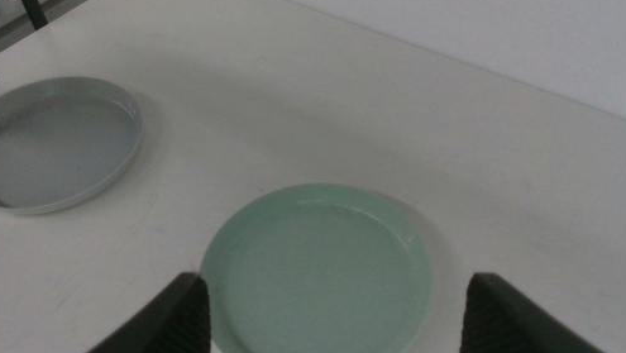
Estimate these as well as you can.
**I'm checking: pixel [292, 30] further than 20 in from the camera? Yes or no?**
Yes.

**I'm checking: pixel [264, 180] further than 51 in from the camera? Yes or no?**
No.

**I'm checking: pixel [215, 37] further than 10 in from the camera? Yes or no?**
Yes.

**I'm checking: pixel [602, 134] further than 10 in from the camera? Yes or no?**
Yes.

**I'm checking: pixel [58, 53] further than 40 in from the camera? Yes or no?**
No.

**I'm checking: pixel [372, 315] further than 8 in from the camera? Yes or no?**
Yes.

